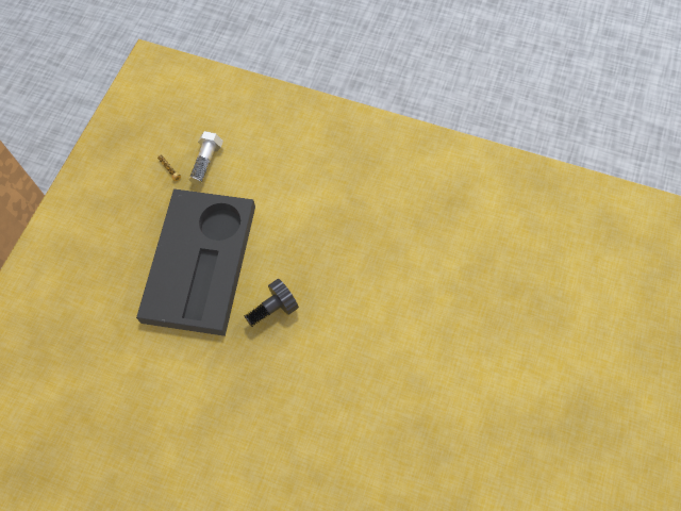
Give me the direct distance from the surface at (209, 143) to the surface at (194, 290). 5 inches
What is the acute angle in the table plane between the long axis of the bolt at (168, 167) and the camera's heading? 36°
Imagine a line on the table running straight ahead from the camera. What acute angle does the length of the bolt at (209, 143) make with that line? 18°
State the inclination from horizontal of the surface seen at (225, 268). 0°
